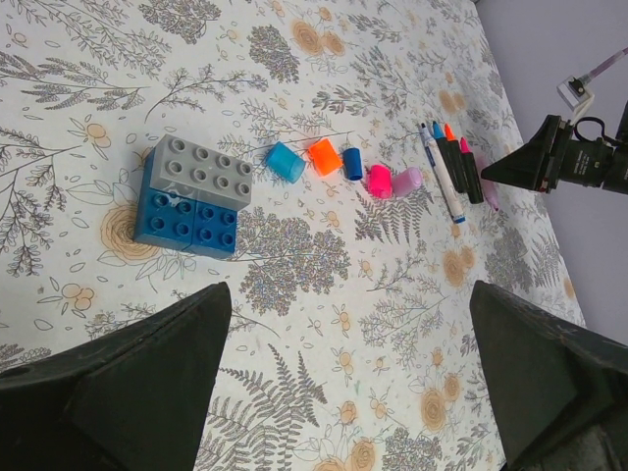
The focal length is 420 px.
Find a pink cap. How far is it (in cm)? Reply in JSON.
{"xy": [381, 174], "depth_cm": 45.3}
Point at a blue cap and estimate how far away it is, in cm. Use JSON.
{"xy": [351, 157], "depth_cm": 43.2}
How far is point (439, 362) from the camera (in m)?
0.46
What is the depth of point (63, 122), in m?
0.27
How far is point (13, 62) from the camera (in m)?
0.26
